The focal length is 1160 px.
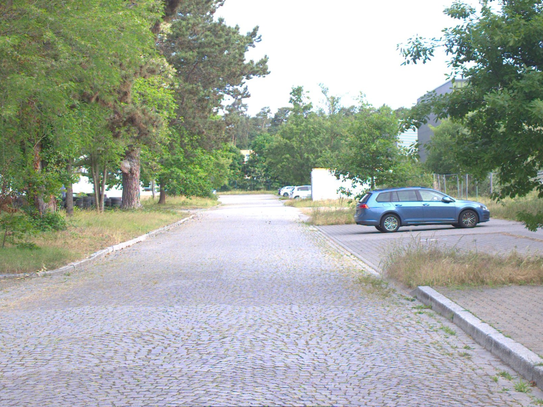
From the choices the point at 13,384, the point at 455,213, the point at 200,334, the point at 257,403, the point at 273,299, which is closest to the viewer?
the point at 257,403

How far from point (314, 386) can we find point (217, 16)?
53169 millimetres

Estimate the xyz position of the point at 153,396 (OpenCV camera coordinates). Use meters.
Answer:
(-0.86, 1.40, 8.47)

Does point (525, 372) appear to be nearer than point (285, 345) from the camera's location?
Yes

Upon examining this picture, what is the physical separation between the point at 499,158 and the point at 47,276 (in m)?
8.78

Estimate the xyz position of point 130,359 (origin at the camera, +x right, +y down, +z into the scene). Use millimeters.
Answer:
(-1269, 1393, 10427)

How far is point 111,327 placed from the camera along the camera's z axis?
12.8 m

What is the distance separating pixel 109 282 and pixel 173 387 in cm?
1079

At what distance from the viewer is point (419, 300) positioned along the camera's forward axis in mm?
15997

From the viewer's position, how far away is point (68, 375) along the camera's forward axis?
966cm

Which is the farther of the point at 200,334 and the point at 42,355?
the point at 200,334

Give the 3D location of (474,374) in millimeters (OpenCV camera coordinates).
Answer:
(1695, 1417, 9732)

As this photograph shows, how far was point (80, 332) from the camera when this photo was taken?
12.4 m

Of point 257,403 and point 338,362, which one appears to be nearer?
point 257,403

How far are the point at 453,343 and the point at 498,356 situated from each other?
90 centimetres

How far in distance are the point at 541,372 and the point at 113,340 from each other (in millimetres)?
4452

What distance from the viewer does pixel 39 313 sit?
1445 cm

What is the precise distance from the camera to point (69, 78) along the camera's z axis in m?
23.6

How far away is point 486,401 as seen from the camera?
8.62 m

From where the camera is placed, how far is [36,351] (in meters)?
11.0

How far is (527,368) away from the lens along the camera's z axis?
987 centimetres

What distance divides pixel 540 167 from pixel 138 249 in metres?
13.0

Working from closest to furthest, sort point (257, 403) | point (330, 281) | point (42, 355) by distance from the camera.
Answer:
point (257, 403) → point (42, 355) → point (330, 281)
